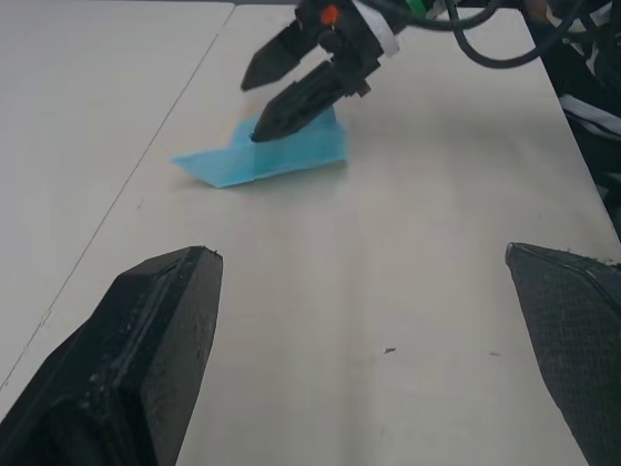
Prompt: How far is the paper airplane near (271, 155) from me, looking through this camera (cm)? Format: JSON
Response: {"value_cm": 34.1}

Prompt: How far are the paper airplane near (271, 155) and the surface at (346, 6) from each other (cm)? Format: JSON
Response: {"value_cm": 12.6}

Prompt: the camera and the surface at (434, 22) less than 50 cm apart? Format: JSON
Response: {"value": true}

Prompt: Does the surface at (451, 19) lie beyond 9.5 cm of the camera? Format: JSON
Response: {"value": true}

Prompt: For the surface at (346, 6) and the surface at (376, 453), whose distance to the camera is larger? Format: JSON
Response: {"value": "surface at (346, 6)"}

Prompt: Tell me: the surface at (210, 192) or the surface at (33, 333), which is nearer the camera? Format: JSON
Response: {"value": "surface at (33, 333)"}

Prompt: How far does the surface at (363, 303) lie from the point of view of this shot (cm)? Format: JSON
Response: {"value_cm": 27.1}

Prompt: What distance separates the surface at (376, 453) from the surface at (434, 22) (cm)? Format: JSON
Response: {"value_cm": 23.1}

